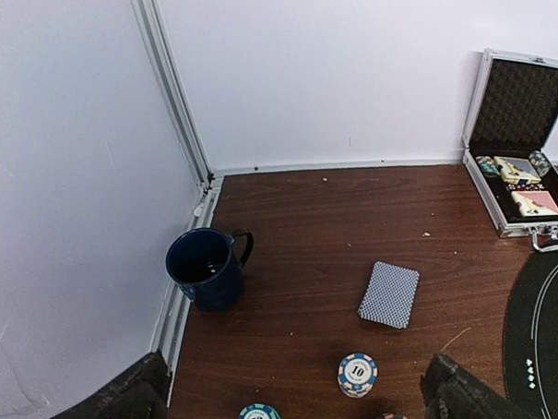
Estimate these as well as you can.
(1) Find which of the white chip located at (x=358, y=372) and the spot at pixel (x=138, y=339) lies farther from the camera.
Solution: spot at pixel (x=138, y=339)
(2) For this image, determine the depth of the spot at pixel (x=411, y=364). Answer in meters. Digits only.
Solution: 0.321
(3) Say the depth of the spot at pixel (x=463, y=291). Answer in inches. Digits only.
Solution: 14.6
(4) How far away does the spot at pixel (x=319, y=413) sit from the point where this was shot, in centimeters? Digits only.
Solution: 30.0
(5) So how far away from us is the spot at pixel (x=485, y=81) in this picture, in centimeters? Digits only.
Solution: 41.3
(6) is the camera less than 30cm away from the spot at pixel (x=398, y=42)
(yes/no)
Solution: No.
